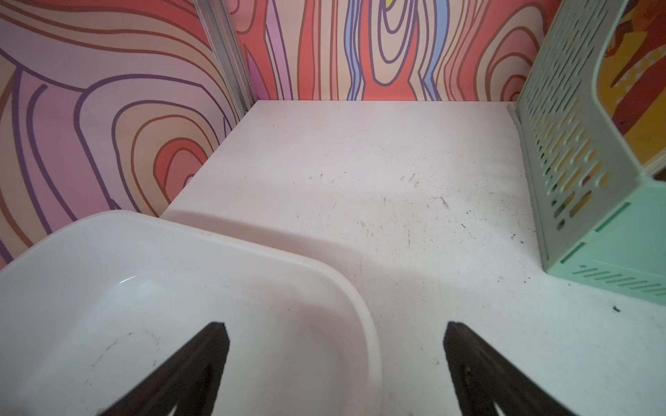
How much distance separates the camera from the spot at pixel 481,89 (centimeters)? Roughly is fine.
It's 38 cm away.
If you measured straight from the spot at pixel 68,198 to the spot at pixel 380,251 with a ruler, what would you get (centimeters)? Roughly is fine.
My estimate is 30 cm.
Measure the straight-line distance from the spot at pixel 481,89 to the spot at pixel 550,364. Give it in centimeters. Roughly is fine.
I'd say 38 cm.
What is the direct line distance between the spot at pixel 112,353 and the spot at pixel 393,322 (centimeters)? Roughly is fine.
About 21 cm, straight-line.
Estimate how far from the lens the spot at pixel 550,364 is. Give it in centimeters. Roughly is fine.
It's about 15 cm away.
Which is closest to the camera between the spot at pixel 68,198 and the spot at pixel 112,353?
The spot at pixel 112,353 is nearer the lens.
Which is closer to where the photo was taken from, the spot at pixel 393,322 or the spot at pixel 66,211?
The nearer one is the spot at pixel 393,322.
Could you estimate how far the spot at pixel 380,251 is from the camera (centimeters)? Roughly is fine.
21 cm or so.
